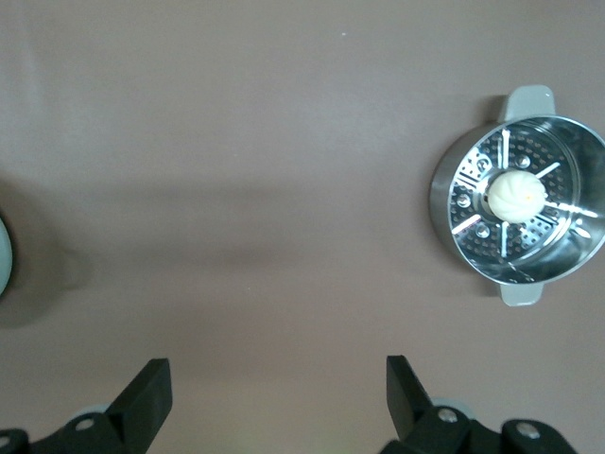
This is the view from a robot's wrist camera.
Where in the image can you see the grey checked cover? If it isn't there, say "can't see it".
can't see it
i need the depth for the white bun
Reply in plain English. If it isn't there, say "can't see it".
Depth: 20.8 in.
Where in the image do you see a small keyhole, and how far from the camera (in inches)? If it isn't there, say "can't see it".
can't see it
